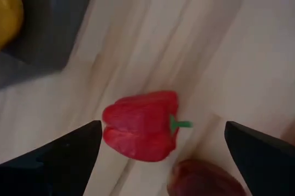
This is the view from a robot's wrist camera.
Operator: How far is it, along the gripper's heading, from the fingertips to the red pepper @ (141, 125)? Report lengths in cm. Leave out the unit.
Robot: 4.4
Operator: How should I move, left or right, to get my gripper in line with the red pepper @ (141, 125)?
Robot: left
